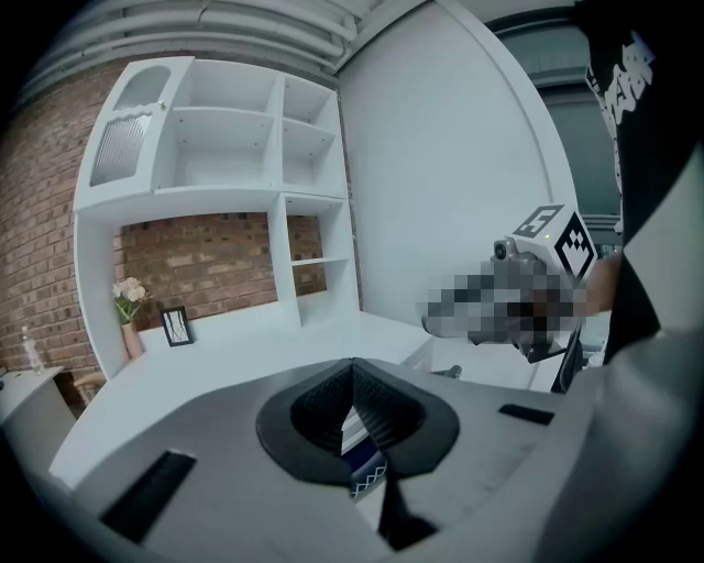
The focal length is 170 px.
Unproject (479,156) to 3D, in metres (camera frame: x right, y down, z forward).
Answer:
(0.517, -0.496, 0.475)

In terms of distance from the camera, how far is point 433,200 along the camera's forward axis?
679 mm

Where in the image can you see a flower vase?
(130, 319)

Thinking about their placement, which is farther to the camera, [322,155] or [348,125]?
[348,125]

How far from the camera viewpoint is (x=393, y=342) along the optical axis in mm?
457

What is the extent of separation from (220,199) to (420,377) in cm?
68.9

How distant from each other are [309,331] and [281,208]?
0.45m

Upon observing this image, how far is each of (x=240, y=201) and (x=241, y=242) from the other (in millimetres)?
236

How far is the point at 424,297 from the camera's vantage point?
2.667 feet

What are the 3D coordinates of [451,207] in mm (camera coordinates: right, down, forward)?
(440, -316, 624)

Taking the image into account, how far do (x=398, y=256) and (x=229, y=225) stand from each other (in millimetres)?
871

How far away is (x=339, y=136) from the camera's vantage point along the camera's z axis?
0.64 m

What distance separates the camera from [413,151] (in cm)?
68.8

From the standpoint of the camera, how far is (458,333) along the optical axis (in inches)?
4.96

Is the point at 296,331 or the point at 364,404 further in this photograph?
the point at 296,331

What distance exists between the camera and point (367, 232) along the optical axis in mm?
1046

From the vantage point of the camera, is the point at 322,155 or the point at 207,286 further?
the point at 322,155

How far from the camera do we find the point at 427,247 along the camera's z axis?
756 millimetres
